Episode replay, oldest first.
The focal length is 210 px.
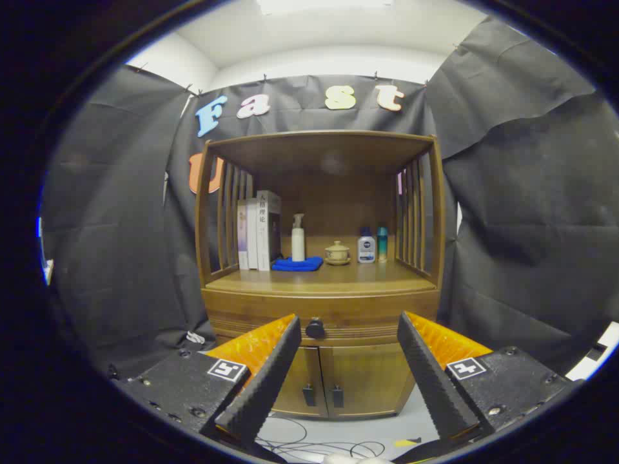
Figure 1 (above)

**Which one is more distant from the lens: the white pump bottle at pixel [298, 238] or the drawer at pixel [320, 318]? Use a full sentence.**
Comparing the white pump bottle at pixel [298, 238] with the drawer at pixel [320, 318], the object at greater depth is the white pump bottle.

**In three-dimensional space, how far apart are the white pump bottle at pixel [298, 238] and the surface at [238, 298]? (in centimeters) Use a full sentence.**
The surface at [238, 298] lies at a distance from the white pump bottle at pixel [298, 238] of about 35.3cm.

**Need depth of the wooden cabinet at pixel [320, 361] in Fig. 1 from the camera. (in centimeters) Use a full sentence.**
The distance from the camera to the wooden cabinet at pixel [320, 361] in Fig. 1 is 39.9cm.

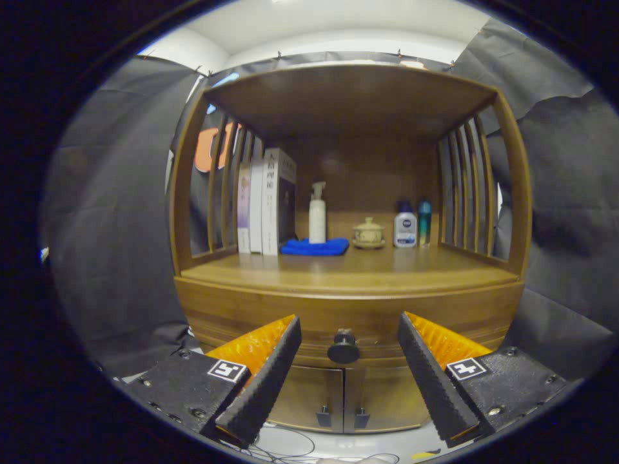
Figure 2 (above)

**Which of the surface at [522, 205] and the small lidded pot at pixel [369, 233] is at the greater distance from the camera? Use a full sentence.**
Between the surface at [522, 205] and the small lidded pot at pixel [369, 233], the object deeper in the scene is the small lidded pot at pixel [369, 233].

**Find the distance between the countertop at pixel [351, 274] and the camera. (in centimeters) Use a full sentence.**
The photo places the countertop at pixel [351, 274] at a depth of 30.0cm.

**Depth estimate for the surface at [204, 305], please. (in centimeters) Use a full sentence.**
From where the picture was taken, the surface at [204, 305] is about 27.2cm away.

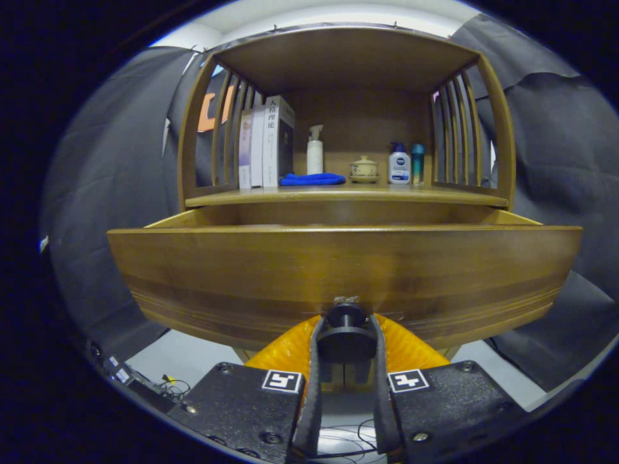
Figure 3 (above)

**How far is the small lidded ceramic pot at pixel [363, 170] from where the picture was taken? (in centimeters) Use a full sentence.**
From the look of it, the small lidded ceramic pot at pixel [363, 170] is 49.6cm from the camera.

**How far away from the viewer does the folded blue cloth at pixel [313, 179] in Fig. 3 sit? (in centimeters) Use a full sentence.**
The distance between the lens and the folded blue cloth at pixel [313, 179] in Fig. 3 is 46.2cm.

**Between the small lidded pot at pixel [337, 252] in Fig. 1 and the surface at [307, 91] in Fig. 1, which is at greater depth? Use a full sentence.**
For the small lidded pot at pixel [337, 252] in Fig. 1 versus the surface at [307, 91] in Fig. 1, the deeper object is the surface at [307, 91] in Fig. 1.

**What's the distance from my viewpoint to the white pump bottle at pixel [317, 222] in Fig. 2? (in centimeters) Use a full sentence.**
Measured from the camera, the white pump bottle at pixel [317, 222] in Fig. 2 is 54.6cm away.

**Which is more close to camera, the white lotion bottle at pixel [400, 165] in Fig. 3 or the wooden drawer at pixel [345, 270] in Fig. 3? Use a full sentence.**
The white lotion bottle at pixel [400, 165] in Fig. 3 and the wooden drawer at pixel [345, 270] in Fig. 3 differ in depth, and the closer of them is the wooden drawer.

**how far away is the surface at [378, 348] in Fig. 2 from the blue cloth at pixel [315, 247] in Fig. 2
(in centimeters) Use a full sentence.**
The distance from the blue cloth at pixel [315, 247] in Fig. 2 to the surface at [378, 348] in Fig. 2 is 27.6cm.

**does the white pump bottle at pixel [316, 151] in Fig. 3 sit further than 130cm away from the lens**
Nope

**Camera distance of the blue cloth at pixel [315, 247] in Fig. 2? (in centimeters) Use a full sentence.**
The distance between the lens and the blue cloth at pixel [315, 247] in Fig. 2 is 45.0cm.

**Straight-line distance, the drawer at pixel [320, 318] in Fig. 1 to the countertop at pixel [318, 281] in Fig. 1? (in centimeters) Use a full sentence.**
The 3D distance between the drawer at pixel [320, 318] in Fig. 1 and the countertop at pixel [318, 281] in Fig. 1 comes to 12.2cm.

